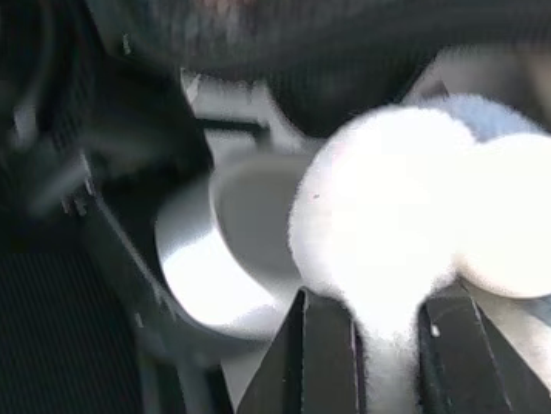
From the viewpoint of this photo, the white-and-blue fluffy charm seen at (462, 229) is 8.9cm away.
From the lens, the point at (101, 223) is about 24.4cm away.
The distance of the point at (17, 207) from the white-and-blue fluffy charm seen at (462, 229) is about 19.8cm.
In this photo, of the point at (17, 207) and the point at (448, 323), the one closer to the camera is the point at (448, 323).
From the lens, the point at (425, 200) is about 8.9cm away.
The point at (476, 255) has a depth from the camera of 8.8cm.
